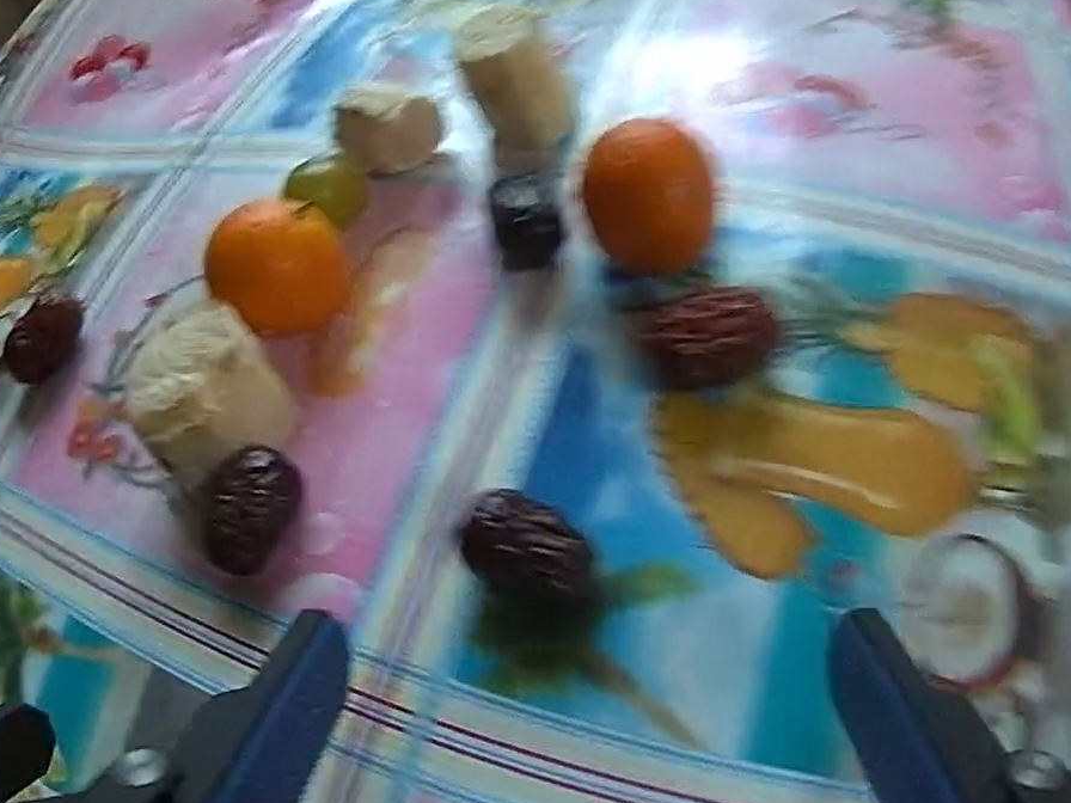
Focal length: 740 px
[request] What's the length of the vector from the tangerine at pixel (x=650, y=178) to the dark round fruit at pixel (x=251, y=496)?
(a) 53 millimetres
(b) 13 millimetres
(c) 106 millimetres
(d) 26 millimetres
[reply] c
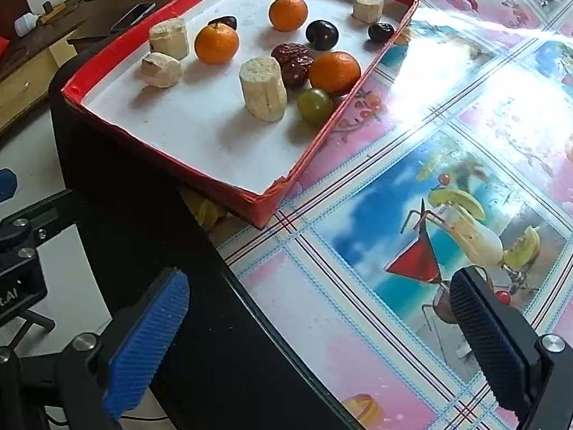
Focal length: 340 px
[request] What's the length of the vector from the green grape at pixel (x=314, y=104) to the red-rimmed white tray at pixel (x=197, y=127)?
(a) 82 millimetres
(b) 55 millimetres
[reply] a
